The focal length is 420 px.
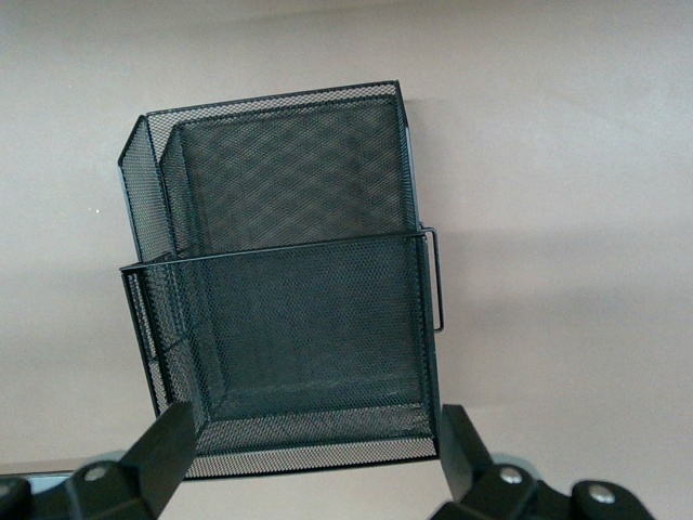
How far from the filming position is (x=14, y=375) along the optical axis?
0.527 meters

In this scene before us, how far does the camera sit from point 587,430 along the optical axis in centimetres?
51.4

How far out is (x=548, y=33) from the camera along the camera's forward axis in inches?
17.09

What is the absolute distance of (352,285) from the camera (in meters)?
0.479

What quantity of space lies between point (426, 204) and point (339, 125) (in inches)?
5.09

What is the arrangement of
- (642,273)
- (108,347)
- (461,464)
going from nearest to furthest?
(461,464)
(642,273)
(108,347)

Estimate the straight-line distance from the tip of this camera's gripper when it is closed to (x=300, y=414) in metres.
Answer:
0.346

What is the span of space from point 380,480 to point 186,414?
0.464 metres

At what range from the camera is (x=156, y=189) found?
40.9 cm

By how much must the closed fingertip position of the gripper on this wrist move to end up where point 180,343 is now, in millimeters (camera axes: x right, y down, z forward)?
(-158, 23, 254)

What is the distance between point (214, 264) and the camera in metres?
0.480

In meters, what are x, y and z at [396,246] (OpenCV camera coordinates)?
(0.053, -0.017, 0.468)

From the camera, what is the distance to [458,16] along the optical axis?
435 millimetres

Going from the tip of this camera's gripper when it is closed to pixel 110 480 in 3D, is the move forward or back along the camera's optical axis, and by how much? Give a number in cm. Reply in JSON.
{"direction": "back", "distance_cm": 6.1}

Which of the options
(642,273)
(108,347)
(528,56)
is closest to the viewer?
(528,56)

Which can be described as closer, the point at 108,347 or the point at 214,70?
the point at 214,70

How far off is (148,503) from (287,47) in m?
0.445

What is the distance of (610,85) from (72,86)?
585 mm

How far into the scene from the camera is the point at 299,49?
1.463 ft

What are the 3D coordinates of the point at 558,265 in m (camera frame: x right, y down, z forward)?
(0.240, 0.005, 0.478)

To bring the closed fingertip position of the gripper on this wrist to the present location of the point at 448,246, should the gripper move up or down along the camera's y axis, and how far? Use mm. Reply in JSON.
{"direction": "up", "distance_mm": 77}

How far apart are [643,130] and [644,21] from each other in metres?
0.109

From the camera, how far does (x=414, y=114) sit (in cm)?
45.4

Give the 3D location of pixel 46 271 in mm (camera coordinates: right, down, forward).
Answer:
(-366, 12, 500)

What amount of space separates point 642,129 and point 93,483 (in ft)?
1.805

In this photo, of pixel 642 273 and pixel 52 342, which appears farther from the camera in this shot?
pixel 52 342
